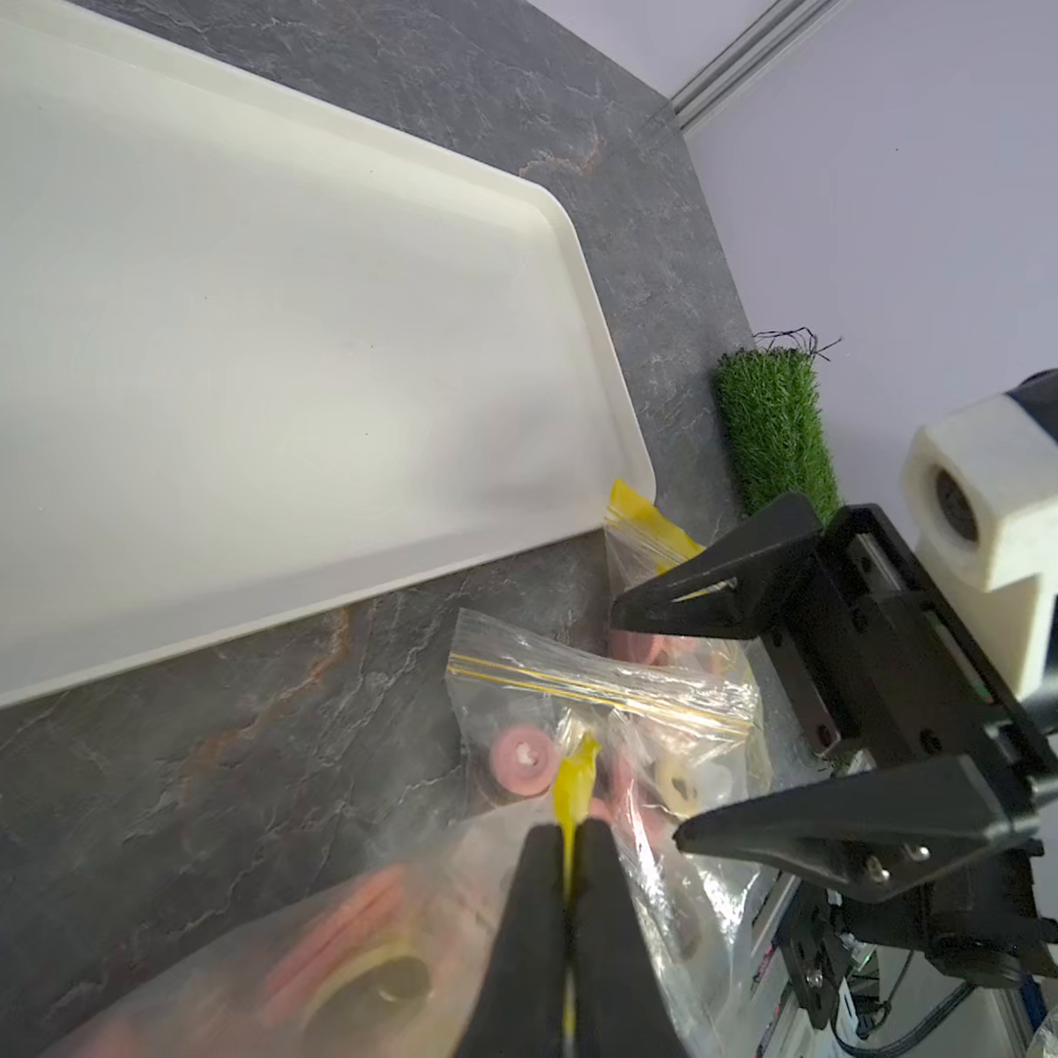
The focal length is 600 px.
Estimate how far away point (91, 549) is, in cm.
19.4
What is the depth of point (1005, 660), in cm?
15.7
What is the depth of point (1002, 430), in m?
0.119
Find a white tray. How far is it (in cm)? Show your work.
Location: (155, 361)
Edge pixels: (176, 47), (176, 652)
Apparent size = 652 − 47 = 605 px
True size ≈ 23.3 cm
Depth = focal length × true size ÷ apparent size = 600 × 23.3 ÷ 605 = 23.1 cm
